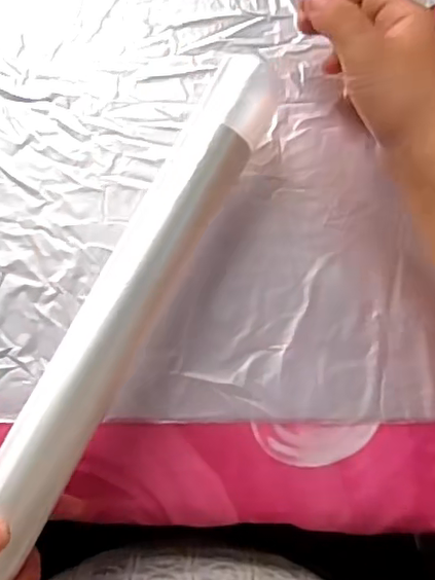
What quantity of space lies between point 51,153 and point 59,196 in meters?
0.029

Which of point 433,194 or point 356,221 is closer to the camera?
point 433,194

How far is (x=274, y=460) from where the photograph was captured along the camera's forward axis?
361 mm

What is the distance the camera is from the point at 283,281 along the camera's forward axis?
37.6cm

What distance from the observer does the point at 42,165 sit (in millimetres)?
376

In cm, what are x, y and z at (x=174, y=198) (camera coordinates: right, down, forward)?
(-2.4, -5.0, 33.0)

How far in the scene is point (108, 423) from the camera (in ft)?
1.151

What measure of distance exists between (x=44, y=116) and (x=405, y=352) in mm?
266

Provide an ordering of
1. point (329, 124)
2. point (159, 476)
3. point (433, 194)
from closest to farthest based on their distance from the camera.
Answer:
point (433, 194)
point (159, 476)
point (329, 124)

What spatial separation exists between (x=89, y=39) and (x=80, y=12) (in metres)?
0.020

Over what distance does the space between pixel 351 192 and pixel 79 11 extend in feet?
0.697

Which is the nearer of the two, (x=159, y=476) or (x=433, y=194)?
(x=433, y=194)

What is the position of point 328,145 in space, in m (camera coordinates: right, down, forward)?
(0.069, -0.091, 0.391)

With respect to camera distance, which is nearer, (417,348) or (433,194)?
(433,194)

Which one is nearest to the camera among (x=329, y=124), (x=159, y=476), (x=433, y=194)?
(x=433, y=194)

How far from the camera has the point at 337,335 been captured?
373mm

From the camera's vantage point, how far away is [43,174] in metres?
0.375

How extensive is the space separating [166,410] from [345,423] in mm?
104

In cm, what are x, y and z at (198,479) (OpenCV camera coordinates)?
(-1.1, 11.1, 35.7)

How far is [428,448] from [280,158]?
193 mm

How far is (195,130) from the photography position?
13.50 inches

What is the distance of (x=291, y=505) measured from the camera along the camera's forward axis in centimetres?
36.1

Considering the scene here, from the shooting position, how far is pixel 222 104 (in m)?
0.343
